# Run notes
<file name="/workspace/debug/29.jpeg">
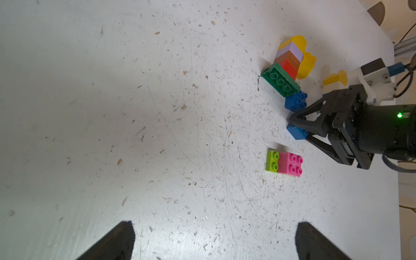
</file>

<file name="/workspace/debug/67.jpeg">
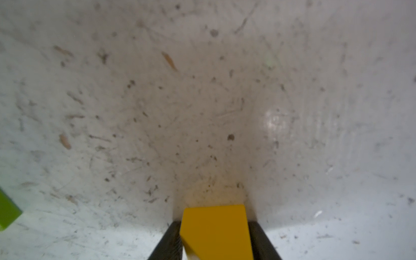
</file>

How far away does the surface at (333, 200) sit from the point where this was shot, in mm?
81
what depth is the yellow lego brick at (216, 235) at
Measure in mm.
71
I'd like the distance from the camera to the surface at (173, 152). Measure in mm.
72
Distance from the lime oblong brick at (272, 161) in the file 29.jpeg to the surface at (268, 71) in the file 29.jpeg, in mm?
137
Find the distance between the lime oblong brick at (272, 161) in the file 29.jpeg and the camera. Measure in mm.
268
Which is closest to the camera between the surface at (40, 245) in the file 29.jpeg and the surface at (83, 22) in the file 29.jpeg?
surface at (40, 245) in the file 29.jpeg
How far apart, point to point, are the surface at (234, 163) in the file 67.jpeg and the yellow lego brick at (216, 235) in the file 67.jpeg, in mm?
30
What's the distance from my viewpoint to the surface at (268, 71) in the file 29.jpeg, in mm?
278
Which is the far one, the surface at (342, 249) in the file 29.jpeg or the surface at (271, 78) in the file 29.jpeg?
surface at (342, 249) in the file 29.jpeg
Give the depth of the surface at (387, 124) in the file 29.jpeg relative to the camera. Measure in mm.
182
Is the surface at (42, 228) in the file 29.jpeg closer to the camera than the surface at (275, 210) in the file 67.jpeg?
no
